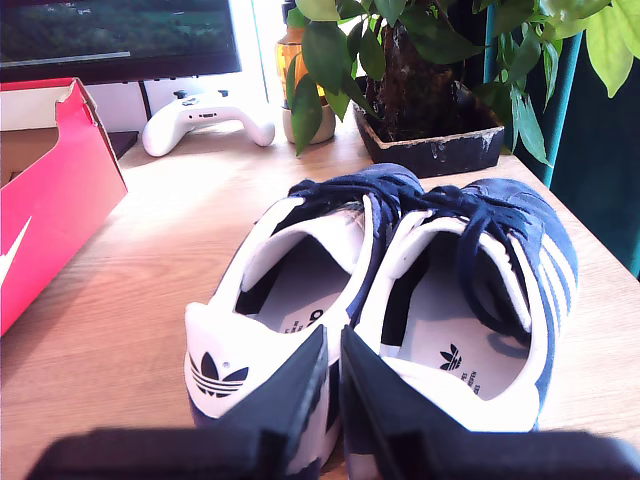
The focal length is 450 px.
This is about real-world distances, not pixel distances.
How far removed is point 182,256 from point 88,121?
13.6 cm

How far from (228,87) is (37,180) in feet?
0.963

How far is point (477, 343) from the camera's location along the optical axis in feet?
0.731

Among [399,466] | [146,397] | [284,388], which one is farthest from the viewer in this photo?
[146,397]

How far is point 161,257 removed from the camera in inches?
14.68

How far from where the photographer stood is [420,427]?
0.079 m

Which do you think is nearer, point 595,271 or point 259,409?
point 259,409

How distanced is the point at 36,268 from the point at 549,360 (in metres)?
0.318

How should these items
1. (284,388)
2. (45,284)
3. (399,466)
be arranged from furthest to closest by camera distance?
(45,284) > (284,388) > (399,466)

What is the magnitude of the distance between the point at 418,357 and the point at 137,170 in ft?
1.352

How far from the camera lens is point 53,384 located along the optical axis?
0.274 meters

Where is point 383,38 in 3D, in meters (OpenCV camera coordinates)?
(0.054, -0.191, 0.431)

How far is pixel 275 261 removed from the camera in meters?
0.261

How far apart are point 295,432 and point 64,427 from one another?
0.230 meters

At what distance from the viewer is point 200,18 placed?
38.9 cm

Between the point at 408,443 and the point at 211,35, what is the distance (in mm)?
406

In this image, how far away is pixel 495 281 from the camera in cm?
20.5

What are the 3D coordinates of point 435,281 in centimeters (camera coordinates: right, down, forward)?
(6.0, 2.3, 24.7)

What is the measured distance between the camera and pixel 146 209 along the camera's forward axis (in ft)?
1.445

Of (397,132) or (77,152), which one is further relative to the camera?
(397,132)

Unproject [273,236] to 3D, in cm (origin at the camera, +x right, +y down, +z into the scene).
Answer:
(-2.7, -0.2, 23.6)

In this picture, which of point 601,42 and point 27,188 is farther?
point 601,42

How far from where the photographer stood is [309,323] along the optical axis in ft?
0.861
